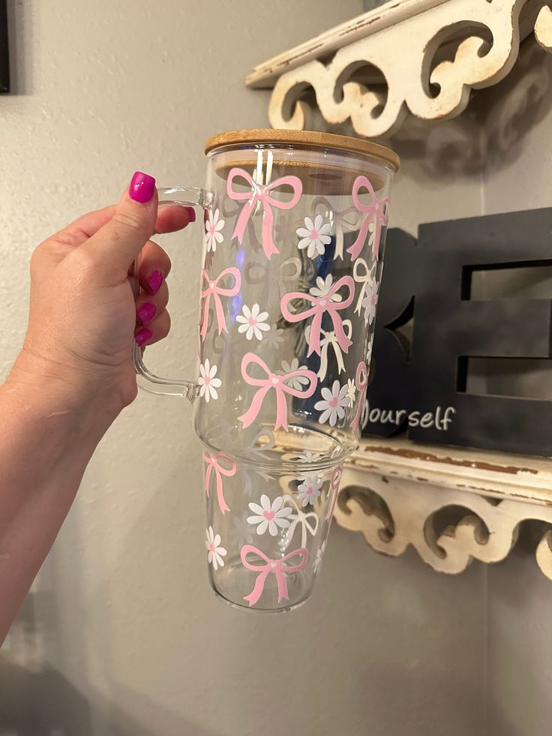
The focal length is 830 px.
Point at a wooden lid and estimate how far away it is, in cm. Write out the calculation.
Pixel: (307, 142)
Opposite edges: (208, 139), (398, 157)
Size in the image = √((398 - 208)² + (157 - 139)²) = 191 px
Physical size ≈ 9.0 cm
Distance from the camera = focal length · physical size / size in the image = 830 · 9.0 / 191 = 39.1 cm
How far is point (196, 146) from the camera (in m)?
0.544
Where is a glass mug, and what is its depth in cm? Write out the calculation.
Pixel: (280, 347)
Opposite edges: (258, 610), (299, 133)
Size in the image = √((299 - 258)² + (610 - 133)²) = 479 px
Physical size ≈ 23.6 cm
Distance from the camera = focal length · physical size / size in the image = 830 · 23.6 / 479 = 40.9 cm
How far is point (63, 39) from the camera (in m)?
0.512
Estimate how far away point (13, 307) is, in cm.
51.6
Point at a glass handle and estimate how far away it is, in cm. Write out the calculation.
Pixel: (138, 356)
Opposite edges: (157, 392), (178, 187)
Size in the image = √((178 - 157)² + (392 - 187)²) = 206 px
Physical size ≈ 10.9 cm
Distance from the camera = focal length · physical size / size in the image = 830 · 10.9 / 206 = 43.9 cm
